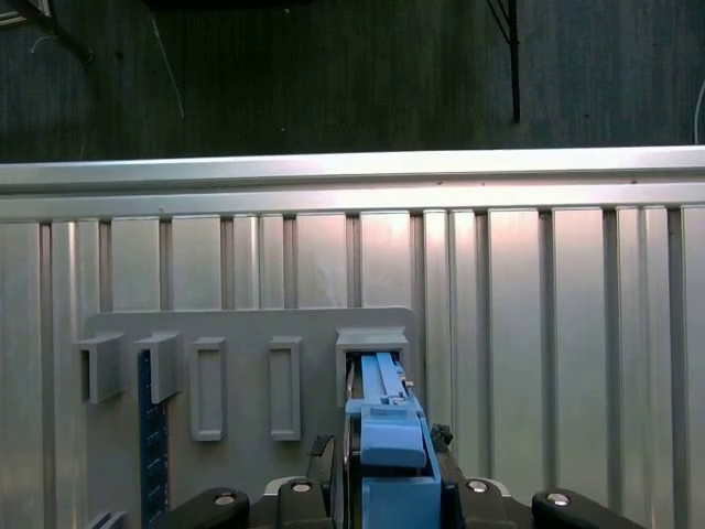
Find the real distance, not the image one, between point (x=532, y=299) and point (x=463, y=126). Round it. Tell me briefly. The distance separating point (x=532, y=299) and point (x=463, y=126) is roughly 36 inches.
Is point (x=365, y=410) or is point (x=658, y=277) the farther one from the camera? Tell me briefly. From the camera's viewpoint, the farther of point (x=365, y=410) and point (x=658, y=277) is point (x=658, y=277).
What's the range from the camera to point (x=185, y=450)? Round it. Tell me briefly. From the viewpoint of this photo, point (x=185, y=450) is 10 inches away.
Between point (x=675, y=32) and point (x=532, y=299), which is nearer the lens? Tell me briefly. Of point (x=532, y=299) and point (x=675, y=32), nearest the camera position is point (x=532, y=299).
